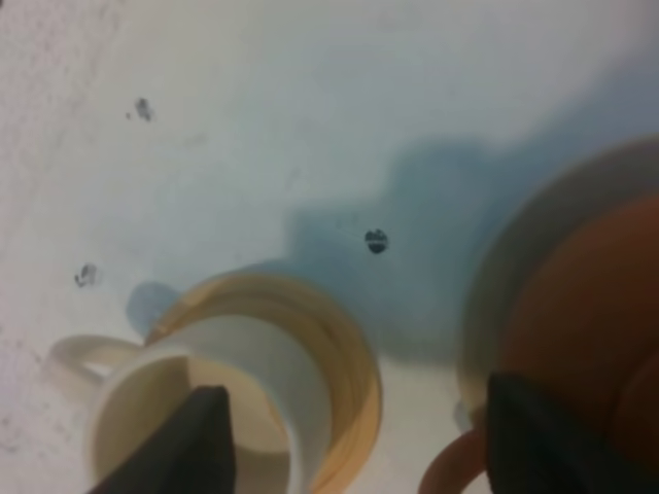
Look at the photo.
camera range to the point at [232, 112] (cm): 18.0
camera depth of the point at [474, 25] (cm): 16.6
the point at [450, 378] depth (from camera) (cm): 17.6
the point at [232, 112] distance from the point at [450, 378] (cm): 9.7
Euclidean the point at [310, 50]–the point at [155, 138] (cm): 5.2
